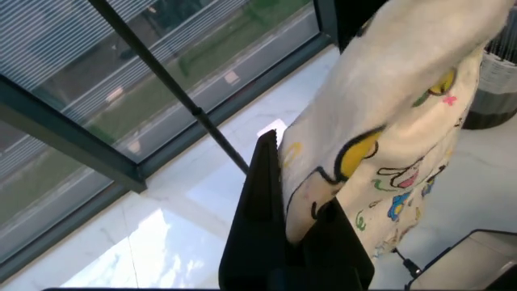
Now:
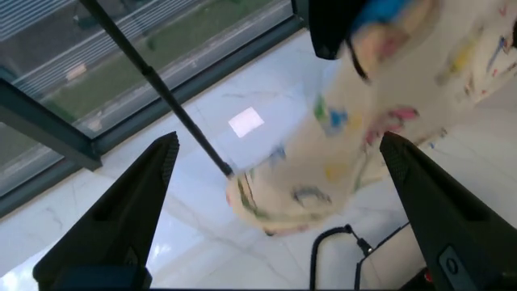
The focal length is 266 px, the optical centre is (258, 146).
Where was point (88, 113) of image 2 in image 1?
[126, 134]
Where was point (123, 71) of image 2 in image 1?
[156, 93]
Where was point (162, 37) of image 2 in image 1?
[192, 58]
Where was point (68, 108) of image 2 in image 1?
[108, 130]
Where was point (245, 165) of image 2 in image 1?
hidden
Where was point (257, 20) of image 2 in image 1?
[281, 34]
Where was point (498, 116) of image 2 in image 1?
out of view
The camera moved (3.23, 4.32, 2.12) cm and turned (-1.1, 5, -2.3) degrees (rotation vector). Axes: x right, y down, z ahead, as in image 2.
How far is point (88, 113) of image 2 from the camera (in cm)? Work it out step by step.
Same point in image 1: (126, 134)
Lens distortion: small
Without the rotation = (126, 134) rotated by (1.1, -5, 2.3) degrees = (96, 122)
Shift in y = 122 - 113 = 9 px, too small to triangulate
Depth: about 131.7 cm
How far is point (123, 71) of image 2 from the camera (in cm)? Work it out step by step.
Same point in image 1: (156, 93)
Lens distortion: small
Without the rotation = (156, 93) rotated by (1.1, -5, 2.3) degrees = (130, 81)
Shift in y = 81 - 71 = 10 px
Pixels from centre = 81 - 146 = -65 px
Depth = (focal length * move down - pixels from centre * move ahead) / shift = (266 * 4.32 - (-65) * 2.12) / 10 = (1149.12 - (-137.8)) / 10 = 1286.92 / 10 = 128.7 cm
